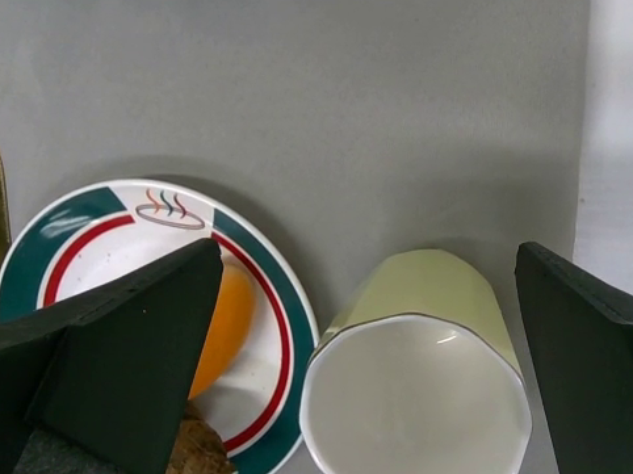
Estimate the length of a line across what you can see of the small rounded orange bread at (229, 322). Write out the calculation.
Real span ≈ 6.2 cm
Endpoints: (213, 383), (244, 271)
Span in the image = √((244 − 213)² + (383 − 271)²) = 116 px
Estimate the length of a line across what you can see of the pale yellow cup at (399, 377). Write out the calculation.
Real span ≈ 7.6 cm
Endpoints: (306, 377), (520, 377)
Span in the image = 520 − 306 = 214 px
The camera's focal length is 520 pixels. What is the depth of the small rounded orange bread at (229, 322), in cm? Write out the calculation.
Distance from the camera = focal length × real span / span in the image = 520 × 6.2 / 116 = 27.8 cm
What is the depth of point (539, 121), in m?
0.259
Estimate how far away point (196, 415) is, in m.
0.304
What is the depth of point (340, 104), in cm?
27.5
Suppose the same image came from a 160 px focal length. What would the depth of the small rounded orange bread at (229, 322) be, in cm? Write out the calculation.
Distance from the camera = focal length × real span / span in the image = 160 × 6.2 / 116 = 8.6 cm
